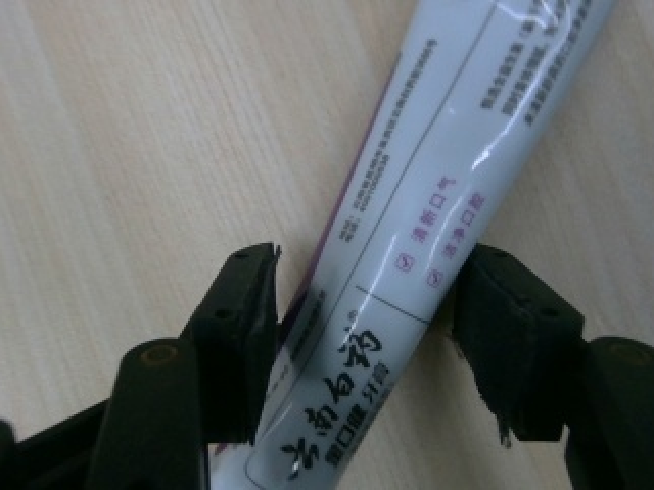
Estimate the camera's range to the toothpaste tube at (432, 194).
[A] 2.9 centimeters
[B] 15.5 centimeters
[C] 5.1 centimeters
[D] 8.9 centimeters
D
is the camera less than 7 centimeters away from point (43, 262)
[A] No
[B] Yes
A
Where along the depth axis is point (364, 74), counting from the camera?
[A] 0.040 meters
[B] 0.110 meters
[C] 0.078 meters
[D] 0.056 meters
B
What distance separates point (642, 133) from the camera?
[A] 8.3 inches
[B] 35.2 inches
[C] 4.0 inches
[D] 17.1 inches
C
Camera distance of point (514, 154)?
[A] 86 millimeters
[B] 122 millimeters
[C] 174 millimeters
A
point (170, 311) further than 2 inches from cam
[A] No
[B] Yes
B
